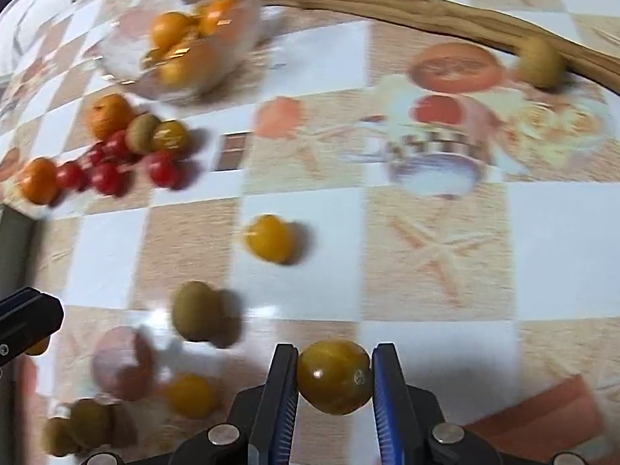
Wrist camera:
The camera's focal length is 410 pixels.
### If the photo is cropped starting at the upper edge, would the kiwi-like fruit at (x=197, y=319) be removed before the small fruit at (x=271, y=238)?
no

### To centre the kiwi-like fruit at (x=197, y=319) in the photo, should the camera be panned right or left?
left

